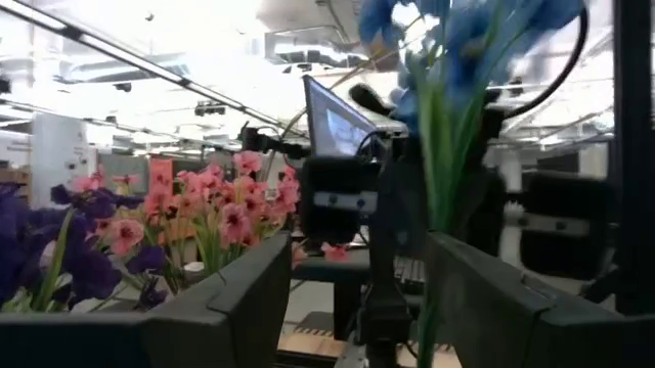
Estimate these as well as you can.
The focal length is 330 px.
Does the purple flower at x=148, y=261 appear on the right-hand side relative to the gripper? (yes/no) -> No.
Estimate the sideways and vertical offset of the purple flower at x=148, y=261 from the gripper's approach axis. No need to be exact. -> 15 cm to the left, 8 cm down.
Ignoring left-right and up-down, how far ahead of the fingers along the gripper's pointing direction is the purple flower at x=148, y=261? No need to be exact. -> Approximately 11 cm.
